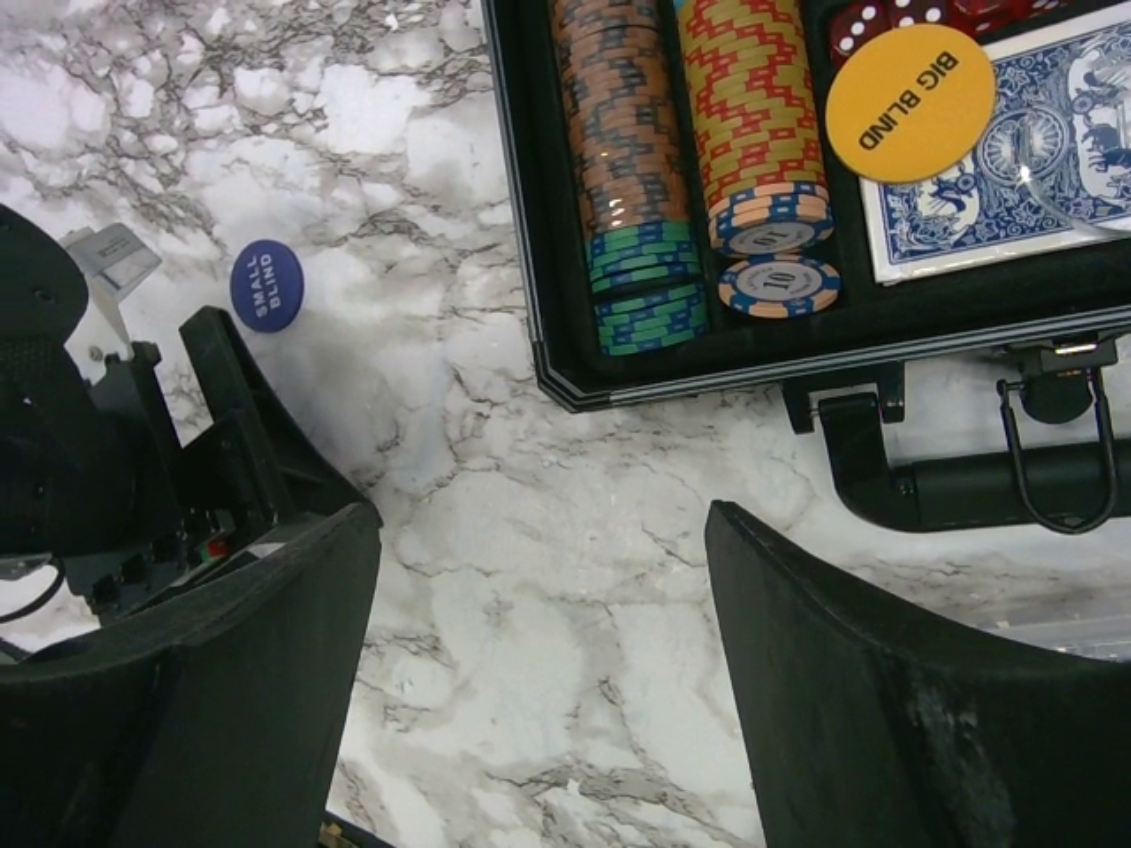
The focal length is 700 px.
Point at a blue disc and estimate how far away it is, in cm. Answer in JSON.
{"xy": [269, 283], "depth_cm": 35.3}
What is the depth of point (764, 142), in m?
0.215
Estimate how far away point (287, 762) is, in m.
0.100
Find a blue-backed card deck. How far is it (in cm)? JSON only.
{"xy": [1062, 71], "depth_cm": 19.9}
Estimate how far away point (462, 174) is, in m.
0.310
